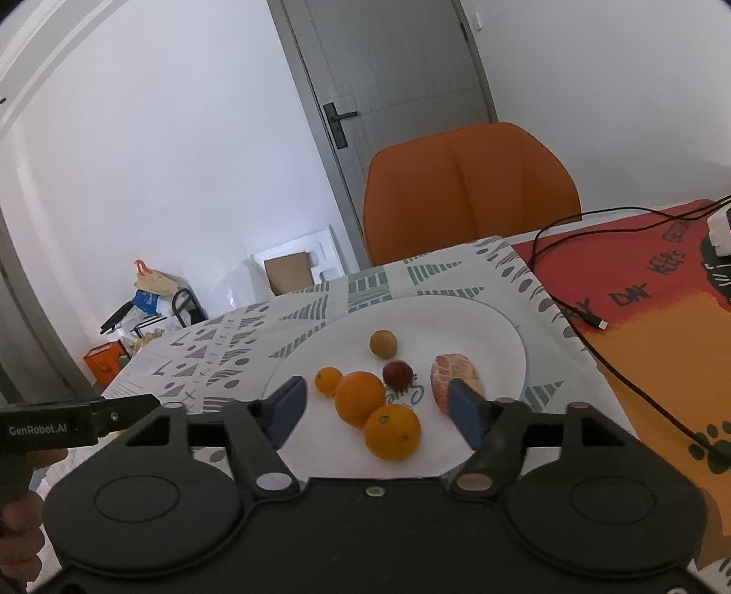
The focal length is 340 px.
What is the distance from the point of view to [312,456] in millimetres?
225

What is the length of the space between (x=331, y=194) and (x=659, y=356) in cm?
161.2

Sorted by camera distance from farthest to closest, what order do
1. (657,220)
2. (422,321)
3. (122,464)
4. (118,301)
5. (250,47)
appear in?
(118,301) → (250,47) → (657,220) → (422,321) → (122,464)

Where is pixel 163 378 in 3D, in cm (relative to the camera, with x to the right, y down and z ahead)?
(-31.1, 11.0, 42.3)

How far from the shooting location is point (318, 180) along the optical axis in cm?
160.3

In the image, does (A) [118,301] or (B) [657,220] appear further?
(A) [118,301]

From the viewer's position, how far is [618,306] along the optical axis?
0.922ft

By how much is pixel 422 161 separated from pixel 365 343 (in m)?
0.526

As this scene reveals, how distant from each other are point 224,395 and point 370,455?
0.199 m

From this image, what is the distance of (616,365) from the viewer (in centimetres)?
22.3

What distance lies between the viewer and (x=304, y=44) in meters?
1.265

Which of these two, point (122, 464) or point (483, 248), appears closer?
point (122, 464)

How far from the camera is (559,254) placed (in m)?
0.403

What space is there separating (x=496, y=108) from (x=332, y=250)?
1109 mm

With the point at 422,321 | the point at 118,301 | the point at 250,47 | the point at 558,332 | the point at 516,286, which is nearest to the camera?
the point at 558,332

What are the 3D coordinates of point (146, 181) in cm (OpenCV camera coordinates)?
(-130.9, -69.9, 154.7)

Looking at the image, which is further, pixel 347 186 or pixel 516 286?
pixel 347 186

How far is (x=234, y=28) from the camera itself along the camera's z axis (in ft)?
3.912

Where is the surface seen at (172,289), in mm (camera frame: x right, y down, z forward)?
(-1158, -76, 1712)

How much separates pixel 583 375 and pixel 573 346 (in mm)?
31

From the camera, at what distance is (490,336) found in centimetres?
26.2

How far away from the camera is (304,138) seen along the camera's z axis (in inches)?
59.12

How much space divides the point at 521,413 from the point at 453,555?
0.054 m
